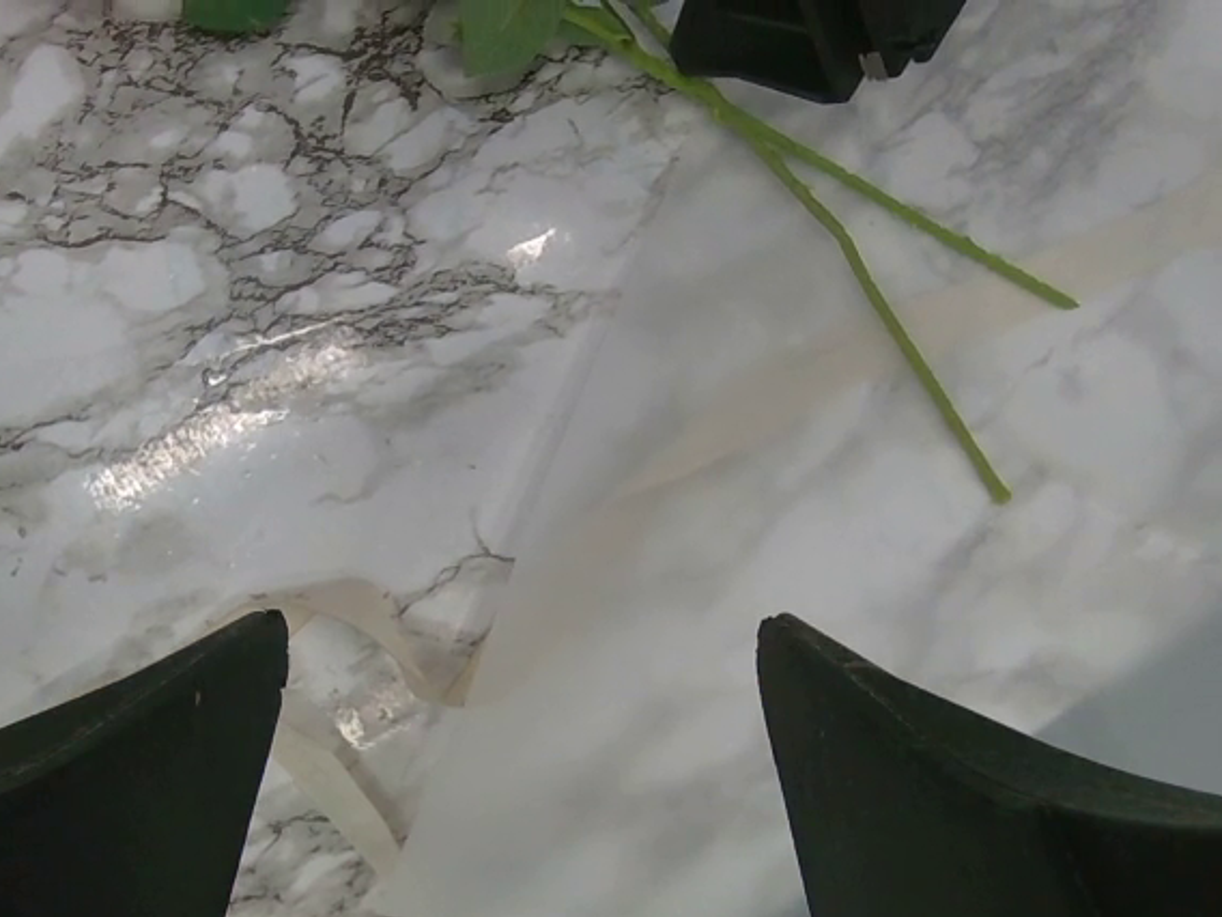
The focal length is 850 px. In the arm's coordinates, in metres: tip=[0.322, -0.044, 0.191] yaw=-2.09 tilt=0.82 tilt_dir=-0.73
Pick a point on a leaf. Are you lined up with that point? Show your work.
Leaf: pixel (508, 33)
Where the gripper would land if lowered straight down: (436, 540)
Offset right in the picture ≈ 0.020 m
Offset up in the picture ≈ 0.164 m
Picture right, in the arm's axes = (cos(yaw), sin(yaw)) = (cos(-2.09), sin(-2.09)) = (-0.496, -0.868)
Picture up, in the arm's axes = (-sin(yaw), cos(yaw)) = (0.868, -0.496)
Move = offset right × picture right + offset up × picture up = 0.020 × (-0.496, -0.868) + 0.164 × (0.868, -0.496) = (0.132, -0.099) m
Target = tip + move = (0.322, -0.044) + (0.132, -0.099) = (0.454, -0.143) m
Distance to move = √(0.132² + (-0.099)²) = 0.165 m
Lined up (within 0.02 m)? 0.165 ≥ 0.02, so no
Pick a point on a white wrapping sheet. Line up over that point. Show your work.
White wrapping sheet: pixel (756, 463)
Where the gripper would land if lowered straight down: (436, 540)
Offset right in the picture ≈ 0.129 m
Offset up in the picture ≈ 0.028 m
Picture right, in the arm's axes = (cos(yaw), sin(yaw)) = (cos(-2.09), sin(-2.09)) = (-0.496, -0.868)
Picture up, in the arm's axes = (-sin(yaw), cos(yaw)) = (0.868, -0.496)
Move = offset right × picture right + offset up × picture up = 0.129 × (-0.496, -0.868) + 0.028 × (0.868, -0.496) = (-0.040, -0.126) m
Target = tip + move = (0.322, -0.044) + (-0.040, -0.126) = (0.282, -0.170) m
Distance to move = √((-0.040)² + (-0.126)²) = 0.132 m
Lined up before moving (within 0.02 m)? 0.132 ≥ 0.02, so no
